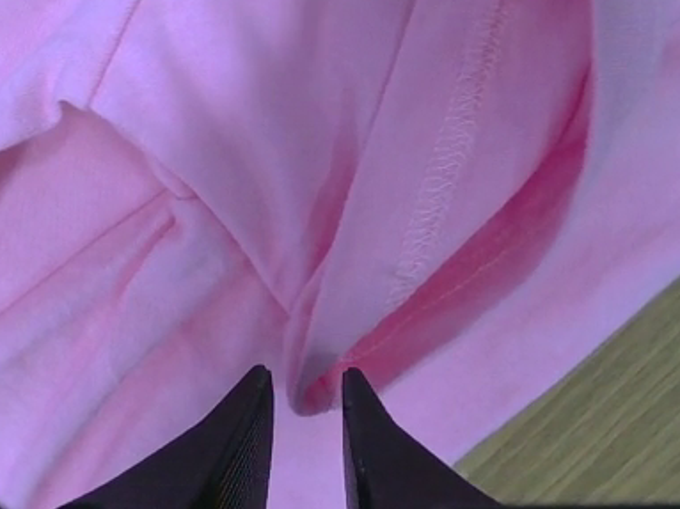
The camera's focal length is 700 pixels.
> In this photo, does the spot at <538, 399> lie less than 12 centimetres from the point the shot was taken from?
no
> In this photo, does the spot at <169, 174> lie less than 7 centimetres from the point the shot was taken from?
no
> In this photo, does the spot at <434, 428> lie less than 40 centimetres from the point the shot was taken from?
yes
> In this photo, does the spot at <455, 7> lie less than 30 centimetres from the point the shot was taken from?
yes
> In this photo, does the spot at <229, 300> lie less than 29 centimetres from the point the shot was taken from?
yes
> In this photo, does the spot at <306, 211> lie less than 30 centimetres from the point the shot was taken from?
yes
